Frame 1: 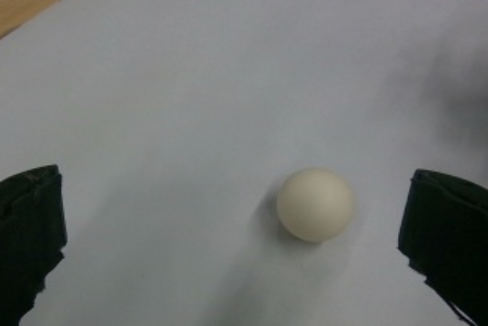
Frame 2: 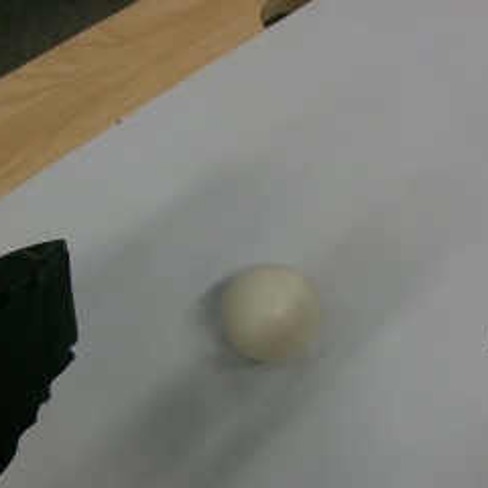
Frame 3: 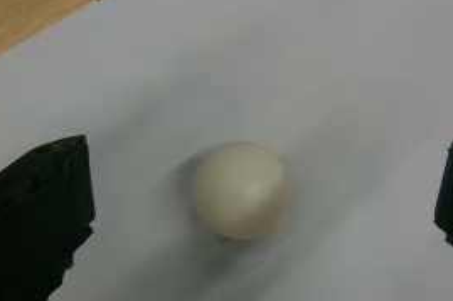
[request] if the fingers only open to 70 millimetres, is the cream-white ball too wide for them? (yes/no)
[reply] no
